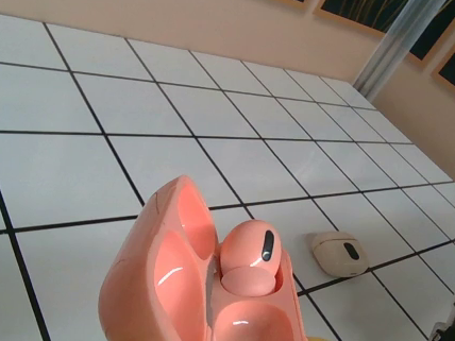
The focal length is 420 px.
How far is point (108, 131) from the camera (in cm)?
38.3
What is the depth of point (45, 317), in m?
0.235
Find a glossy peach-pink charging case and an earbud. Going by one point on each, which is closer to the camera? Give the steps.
Glossy peach-pink charging case: at (170, 319), depth ≈ 7.1 cm
Earbud: at (251, 250), depth ≈ 9.7 cm
Comparison: 7.1 < 9.7
Closer to the camera: glossy peach-pink charging case
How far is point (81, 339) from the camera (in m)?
0.236
